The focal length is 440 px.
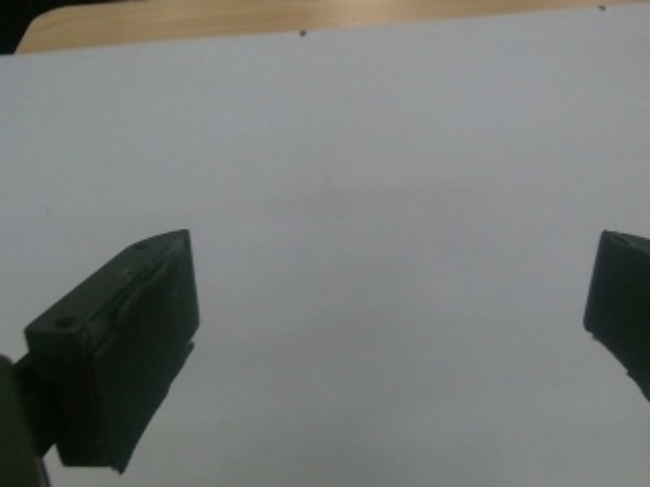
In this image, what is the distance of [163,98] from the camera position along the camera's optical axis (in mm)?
244

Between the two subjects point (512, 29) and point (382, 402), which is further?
point (512, 29)

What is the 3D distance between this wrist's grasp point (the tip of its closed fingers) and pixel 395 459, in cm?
6.9

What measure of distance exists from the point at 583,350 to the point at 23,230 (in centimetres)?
22.9

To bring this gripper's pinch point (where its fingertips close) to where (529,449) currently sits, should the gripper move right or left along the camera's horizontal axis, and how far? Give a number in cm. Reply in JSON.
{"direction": "right", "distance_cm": 4.9}

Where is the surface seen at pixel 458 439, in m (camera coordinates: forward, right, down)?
(0.137, 0.042, 0.062)

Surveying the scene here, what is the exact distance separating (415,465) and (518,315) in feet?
0.219

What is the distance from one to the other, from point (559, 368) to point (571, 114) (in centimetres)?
14.5

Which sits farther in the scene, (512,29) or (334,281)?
(512,29)

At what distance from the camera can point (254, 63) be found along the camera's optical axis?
0.852 feet

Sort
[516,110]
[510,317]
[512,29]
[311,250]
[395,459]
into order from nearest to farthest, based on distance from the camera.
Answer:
[395,459] → [510,317] → [311,250] → [516,110] → [512,29]

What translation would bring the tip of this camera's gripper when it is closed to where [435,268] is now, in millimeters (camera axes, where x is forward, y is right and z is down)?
(63, 29, 8)

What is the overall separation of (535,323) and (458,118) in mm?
117

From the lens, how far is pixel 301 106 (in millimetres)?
237

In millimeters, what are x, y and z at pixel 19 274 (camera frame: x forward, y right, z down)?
(180, -122, 13)

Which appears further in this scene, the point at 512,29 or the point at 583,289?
the point at 512,29

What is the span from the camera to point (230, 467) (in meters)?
0.136

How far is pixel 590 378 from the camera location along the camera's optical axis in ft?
0.479

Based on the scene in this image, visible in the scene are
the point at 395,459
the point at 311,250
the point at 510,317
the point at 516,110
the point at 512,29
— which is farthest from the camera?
the point at 512,29

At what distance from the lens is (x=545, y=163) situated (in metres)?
0.206

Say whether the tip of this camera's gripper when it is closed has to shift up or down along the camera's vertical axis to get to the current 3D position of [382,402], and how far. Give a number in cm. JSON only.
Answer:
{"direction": "down", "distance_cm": 5.1}

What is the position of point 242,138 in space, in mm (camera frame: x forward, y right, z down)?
(223, -41, -52)

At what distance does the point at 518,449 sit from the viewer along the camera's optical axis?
0.134 metres

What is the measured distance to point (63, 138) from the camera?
0.746 ft

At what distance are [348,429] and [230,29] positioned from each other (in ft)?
0.954

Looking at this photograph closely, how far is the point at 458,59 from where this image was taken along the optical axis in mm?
257
